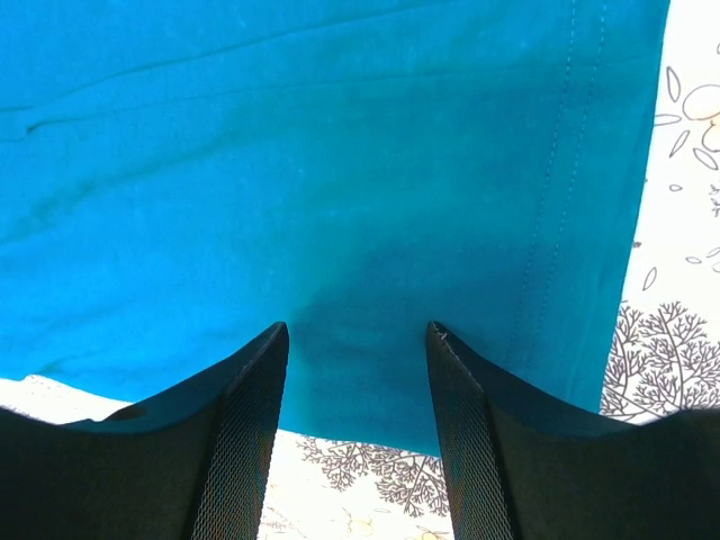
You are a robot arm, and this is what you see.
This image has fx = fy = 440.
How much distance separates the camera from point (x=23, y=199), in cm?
Approx. 17.9 cm
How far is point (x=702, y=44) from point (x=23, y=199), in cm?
Approx. 23.5 cm
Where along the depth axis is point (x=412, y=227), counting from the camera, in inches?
Approx. 5.5 in
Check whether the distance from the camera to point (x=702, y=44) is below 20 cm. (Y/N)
Y
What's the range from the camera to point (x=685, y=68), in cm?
Approx. 10.9 cm
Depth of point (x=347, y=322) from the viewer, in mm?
Approx. 159 mm
